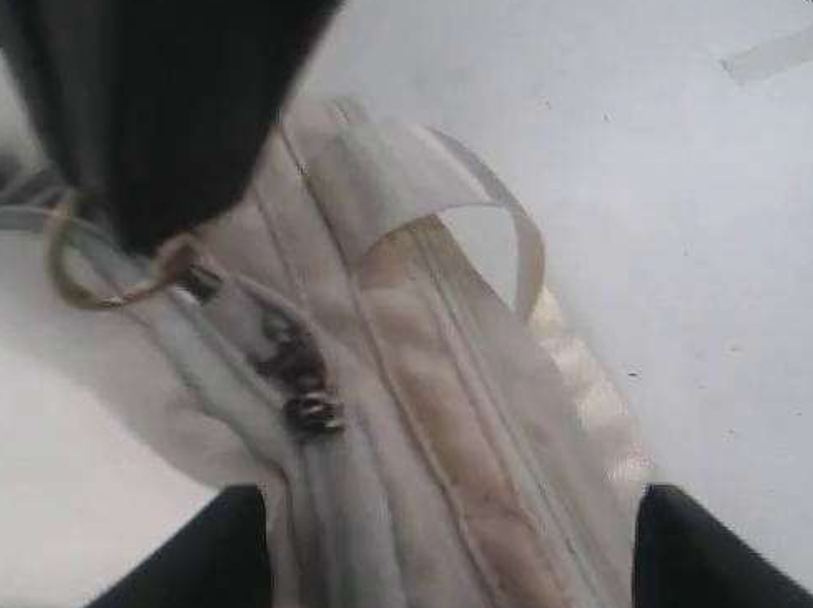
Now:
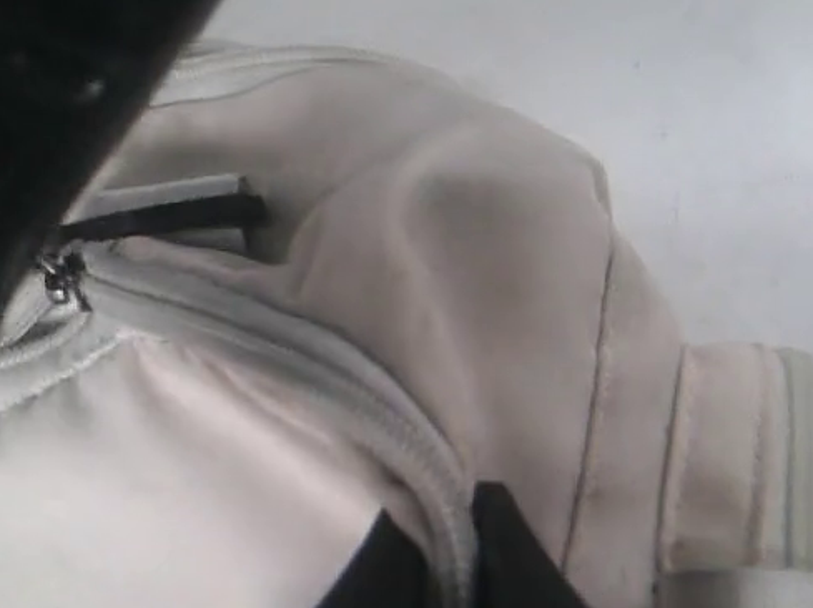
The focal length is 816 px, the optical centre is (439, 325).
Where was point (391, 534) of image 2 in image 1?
on the gripper
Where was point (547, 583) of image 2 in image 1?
on the gripper
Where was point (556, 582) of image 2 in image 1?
on the gripper
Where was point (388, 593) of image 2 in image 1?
on the gripper
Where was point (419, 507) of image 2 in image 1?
on the gripper
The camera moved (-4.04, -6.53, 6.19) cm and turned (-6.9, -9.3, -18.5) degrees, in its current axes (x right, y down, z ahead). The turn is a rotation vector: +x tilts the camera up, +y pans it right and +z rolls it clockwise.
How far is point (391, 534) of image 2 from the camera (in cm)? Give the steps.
Same point in image 1: it moves with the camera, so can't triangulate
Depth by eye ≈ 9.8 cm
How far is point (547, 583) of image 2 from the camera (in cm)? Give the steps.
Same point in image 1: it moves with the camera, so can't triangulate
Depth by eye ≈ 8.8 cm
